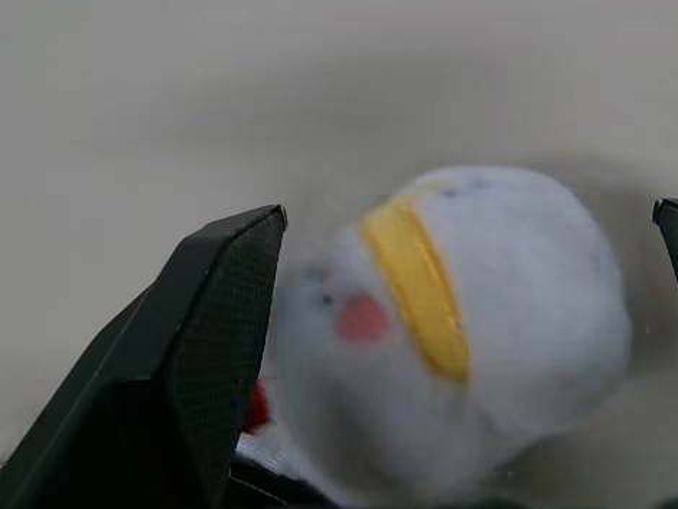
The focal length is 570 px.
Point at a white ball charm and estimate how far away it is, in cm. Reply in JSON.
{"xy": [459, 332], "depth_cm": 8.5}
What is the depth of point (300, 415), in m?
0.090
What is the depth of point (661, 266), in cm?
10.7
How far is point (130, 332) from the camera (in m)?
0.063
